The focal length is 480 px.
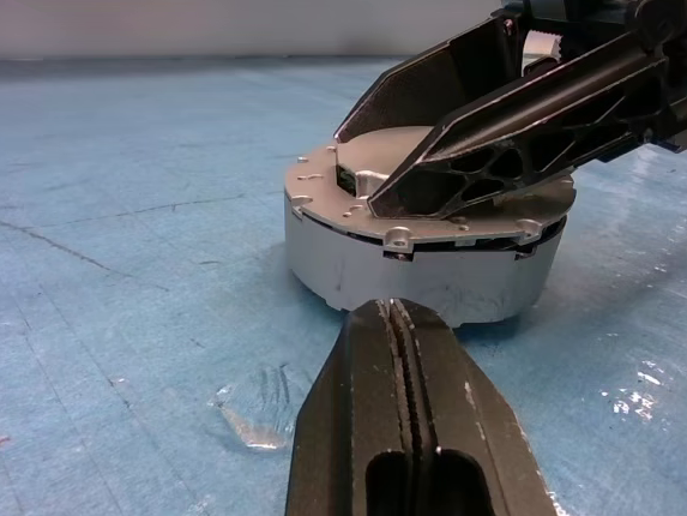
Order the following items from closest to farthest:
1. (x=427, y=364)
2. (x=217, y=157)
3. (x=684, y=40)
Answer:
(x=427, y=364), (x=684, y=40), (x=217, y=157)

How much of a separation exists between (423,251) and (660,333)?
0.106 m

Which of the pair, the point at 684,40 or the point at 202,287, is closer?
the point at 684,40

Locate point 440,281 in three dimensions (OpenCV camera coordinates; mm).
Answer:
(26, 6, 127)

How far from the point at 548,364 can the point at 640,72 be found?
8.4 cm

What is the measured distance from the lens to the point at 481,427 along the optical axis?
0.204ft

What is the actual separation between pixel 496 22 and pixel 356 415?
0.153 metres

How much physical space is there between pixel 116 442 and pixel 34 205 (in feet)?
0.529

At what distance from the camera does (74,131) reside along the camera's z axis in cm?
33.4

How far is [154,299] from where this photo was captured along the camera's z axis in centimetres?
15.9

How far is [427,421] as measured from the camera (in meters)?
0.063

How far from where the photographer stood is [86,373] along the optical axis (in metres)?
0.127

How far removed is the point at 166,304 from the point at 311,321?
0.049 m

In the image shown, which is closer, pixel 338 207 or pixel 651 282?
pixel 338 207

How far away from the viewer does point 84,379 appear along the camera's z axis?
0.124m

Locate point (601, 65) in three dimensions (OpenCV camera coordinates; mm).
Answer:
(63, -47, 114)

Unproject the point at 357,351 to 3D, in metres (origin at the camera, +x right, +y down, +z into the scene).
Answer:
(0.002, 0.015, 0.075)

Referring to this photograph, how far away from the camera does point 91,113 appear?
1.247ft

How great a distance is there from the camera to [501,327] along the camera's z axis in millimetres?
158

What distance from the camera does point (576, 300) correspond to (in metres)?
0.178

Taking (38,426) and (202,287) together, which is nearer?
(38,426)

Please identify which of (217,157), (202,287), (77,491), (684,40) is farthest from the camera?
(217,157)

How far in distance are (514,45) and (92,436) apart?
17.7 cm
